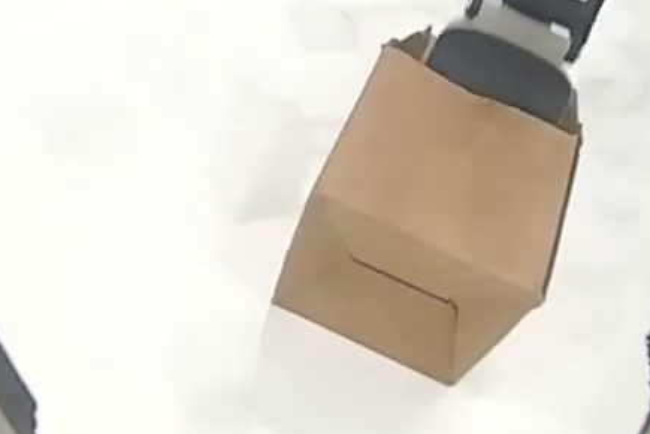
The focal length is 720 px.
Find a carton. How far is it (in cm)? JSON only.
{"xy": [435, 229], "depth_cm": 23.1}
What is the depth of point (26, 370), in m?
0.251
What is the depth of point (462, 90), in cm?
27.3
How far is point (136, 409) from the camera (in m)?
0.253
